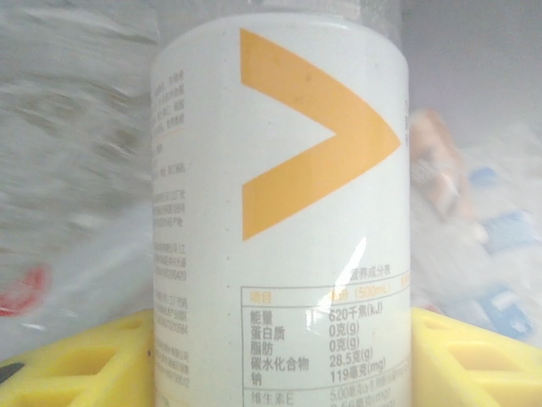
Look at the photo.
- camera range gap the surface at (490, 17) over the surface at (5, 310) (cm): 14
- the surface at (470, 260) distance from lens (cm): 39
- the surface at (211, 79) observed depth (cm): 6
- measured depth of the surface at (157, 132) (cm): 7
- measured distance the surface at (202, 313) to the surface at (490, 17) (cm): 41
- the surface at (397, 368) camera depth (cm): 7
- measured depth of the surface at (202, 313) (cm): 6
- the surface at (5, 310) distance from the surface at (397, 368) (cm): 22
